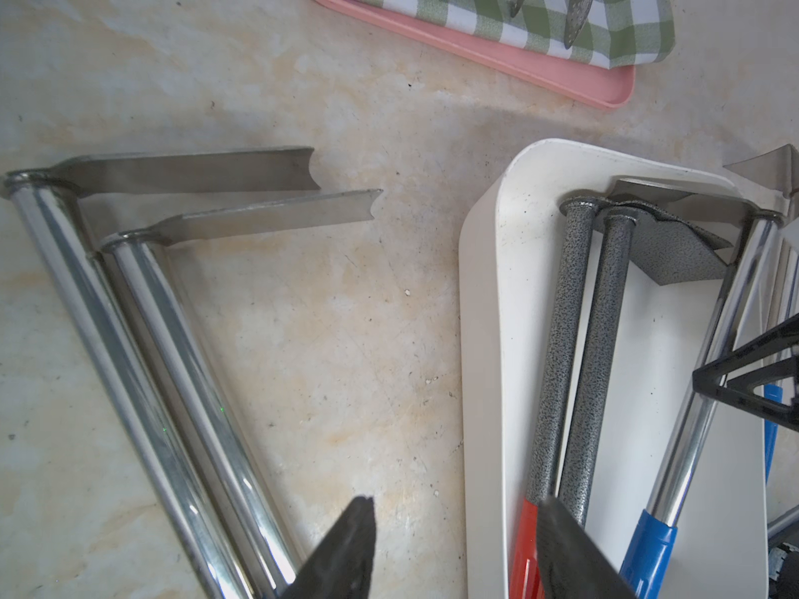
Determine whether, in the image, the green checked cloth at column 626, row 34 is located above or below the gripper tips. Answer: Above.
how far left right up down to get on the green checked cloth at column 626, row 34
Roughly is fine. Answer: Right by 17cm and up by 16cm.
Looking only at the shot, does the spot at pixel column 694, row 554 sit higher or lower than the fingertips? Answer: Lower.
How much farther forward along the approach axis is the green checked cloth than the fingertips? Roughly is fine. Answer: 32cm.
